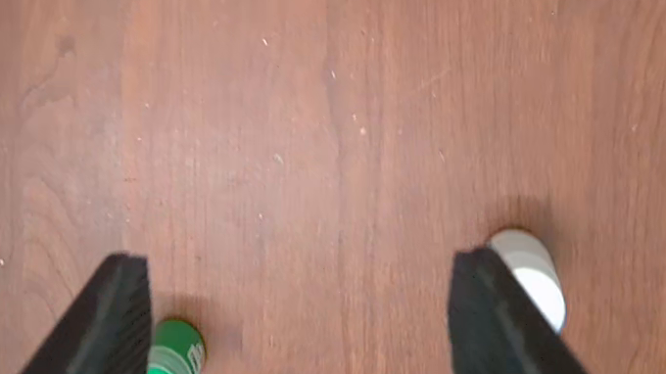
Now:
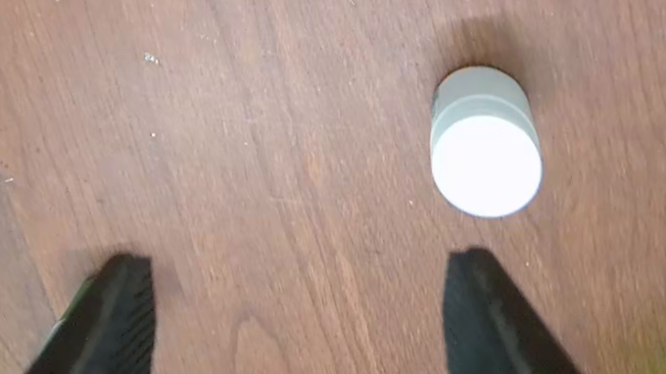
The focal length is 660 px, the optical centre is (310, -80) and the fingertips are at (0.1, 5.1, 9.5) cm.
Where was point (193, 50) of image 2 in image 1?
[313, 161]
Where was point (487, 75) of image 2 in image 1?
[528, 239]
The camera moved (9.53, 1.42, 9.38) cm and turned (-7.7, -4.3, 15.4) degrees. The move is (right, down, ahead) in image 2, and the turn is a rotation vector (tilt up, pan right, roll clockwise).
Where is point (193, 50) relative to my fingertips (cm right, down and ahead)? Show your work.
Same point in image 1: (313, 161)
Lens distortion: small
Without the rotation = (313, 161) rotated by (7.7, 4.3, -15.4) degrees = (411, 51)
Parallax in x = 411 − 193 = 218 px
Pixels from centre = 411 − 310 = 101 px
Depth = (focal length × move right − pixels from centre × move ahead) ÷ parallax = (660 × 9.53 − 101 × 9.38) ÷ 218 = (6289.8 − 947.38) ÷ 218 = 5342.42 ÷ 218 = 24.5 cm
Right of the camera ≈ -4.3 cm
Down from the camera ≈ 4.5 cm
From the fingertips = (right, down, depth) − fingertips = (-4.3, 4.5, 24.5) − (0.1, 5.1, 9.5) = (-4.4, -0.6, 15.0) cm
If I closed now, would that point be between the fingertips? no
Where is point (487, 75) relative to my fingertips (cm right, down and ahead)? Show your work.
Same point in image 1: (528, 239)
Lens distortion: small
Without the rotation = (528, 239) rotated by (7.7, 4.3, -15.4) degrees = (637, 72)
Parallax in x = 637 − 487 = 150 px
Pixels from centre = 637 − 310 = 327 px
Depth = (focal length × move right − pixels from centre × move ahead) ÷ parallax = (660 × 9.53 − 327 × 9.38) ÷ 150 = (6289.8 − 3067.26) ÷ 150 = 3222.54 ÷ 150 = 21.5 cm
Right of the camera ≈ 5.8 cm
Down from the camera ≈ 4.7 cm
From the fingertips = (right, down, depth) − fingertips = (5.8, 4.7, 21.5) − (0.1, 5.1, 9.5) = (5.7, -0.4, 12.0) cm
If I closed now, would that point be between the fingertips? no
